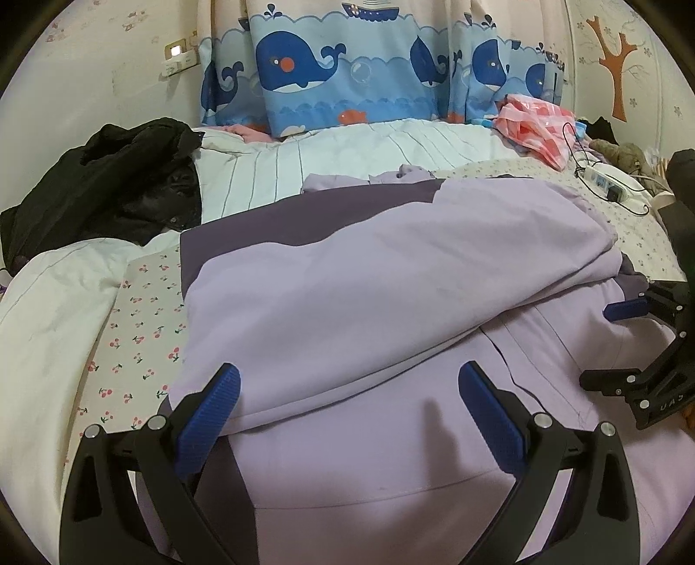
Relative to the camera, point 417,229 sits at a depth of 18 cm.
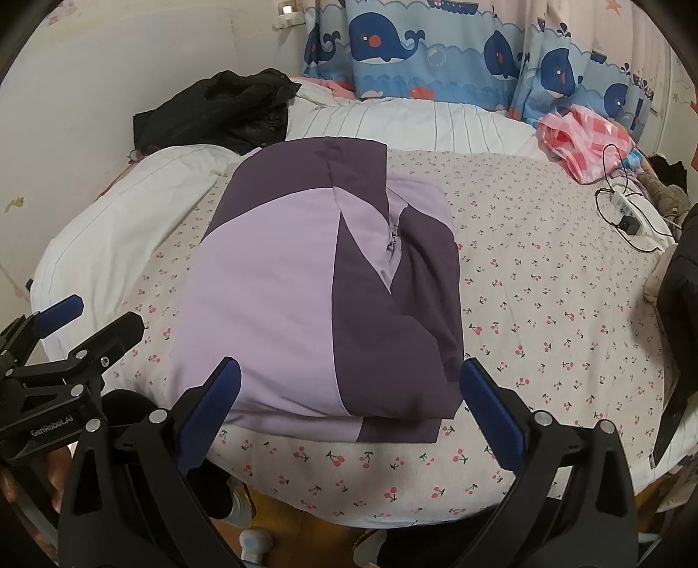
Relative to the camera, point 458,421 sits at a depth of 24 cm.
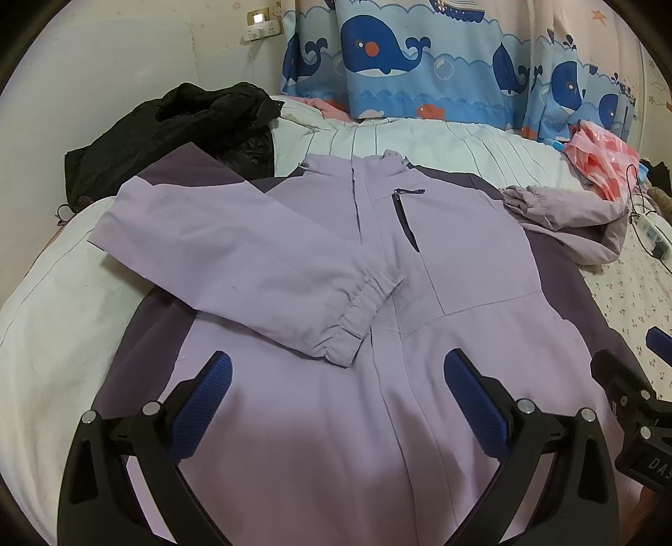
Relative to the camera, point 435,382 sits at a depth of 17 cm.
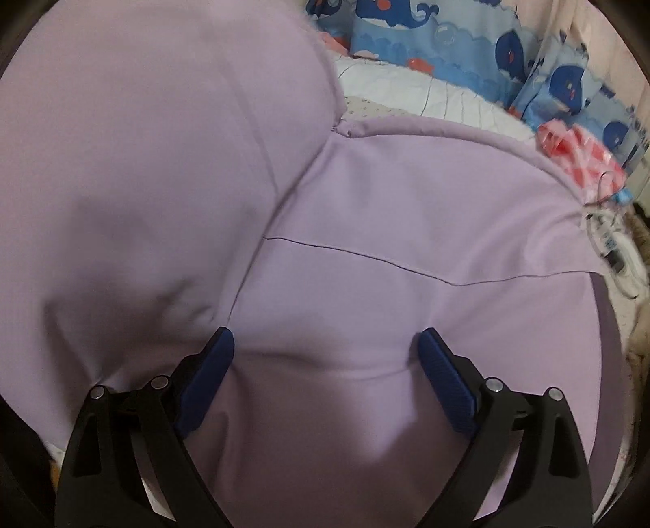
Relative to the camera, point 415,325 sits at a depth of 11 cm.
